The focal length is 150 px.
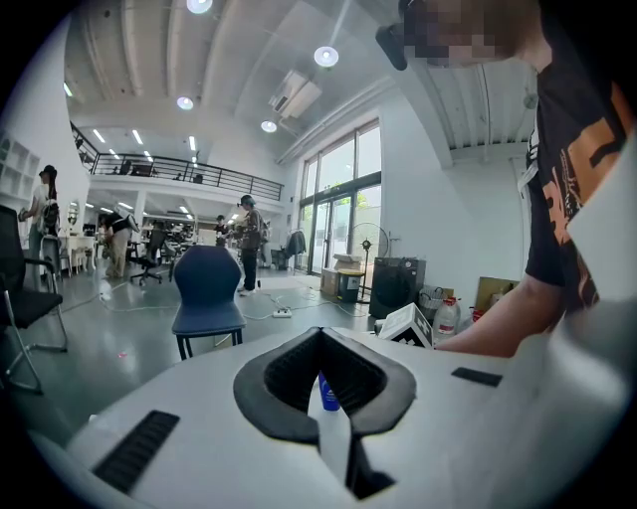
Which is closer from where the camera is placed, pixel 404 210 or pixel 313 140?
pixel 404 210

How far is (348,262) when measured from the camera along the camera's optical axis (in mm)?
3191

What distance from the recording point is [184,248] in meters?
3.65

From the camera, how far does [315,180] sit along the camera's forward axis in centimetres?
475.5

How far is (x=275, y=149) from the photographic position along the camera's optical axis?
17.133 ft

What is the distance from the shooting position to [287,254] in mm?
4523

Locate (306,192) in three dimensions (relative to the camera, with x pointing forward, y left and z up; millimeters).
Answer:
(5075, 445, 2165)

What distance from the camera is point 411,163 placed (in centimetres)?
235.1

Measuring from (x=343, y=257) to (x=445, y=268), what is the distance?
6.381ft

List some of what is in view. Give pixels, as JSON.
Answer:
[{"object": "blue bottle", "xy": [327, 395]}]

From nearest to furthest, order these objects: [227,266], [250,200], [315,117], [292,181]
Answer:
[227,266] < [250,200] < [315,117] < [292,181]

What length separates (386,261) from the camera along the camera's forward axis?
7.018 feet

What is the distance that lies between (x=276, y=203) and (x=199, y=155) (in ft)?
11.15

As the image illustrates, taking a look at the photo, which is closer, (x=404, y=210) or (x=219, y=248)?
(x=219, y=248)

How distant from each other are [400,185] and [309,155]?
361.9 centimetres

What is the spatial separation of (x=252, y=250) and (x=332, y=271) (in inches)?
63.24

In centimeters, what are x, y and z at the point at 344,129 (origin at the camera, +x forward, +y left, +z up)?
(360.5, -75.9, 360.1)

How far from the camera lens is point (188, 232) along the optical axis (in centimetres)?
401.4
